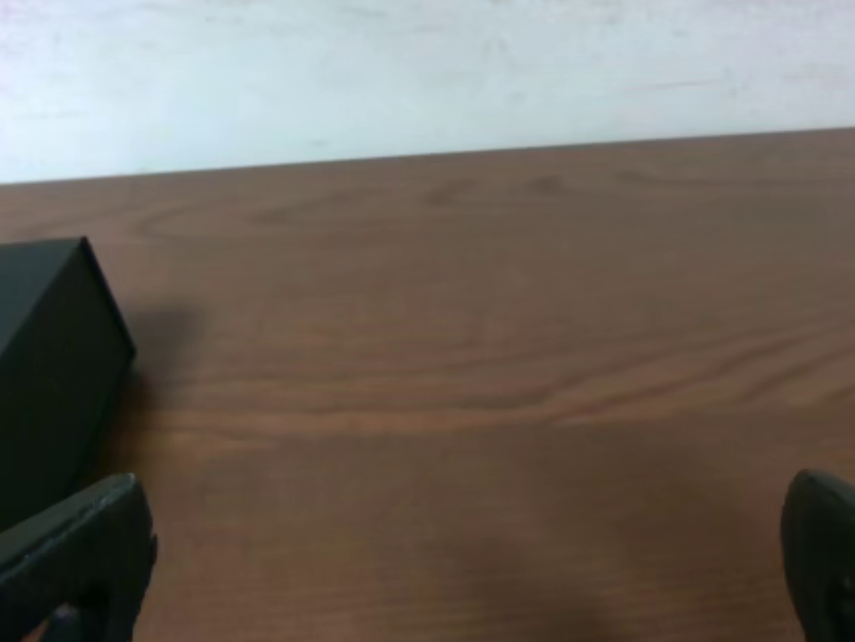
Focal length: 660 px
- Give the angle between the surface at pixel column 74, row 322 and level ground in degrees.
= 89
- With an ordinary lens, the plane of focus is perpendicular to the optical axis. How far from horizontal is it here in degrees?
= 52
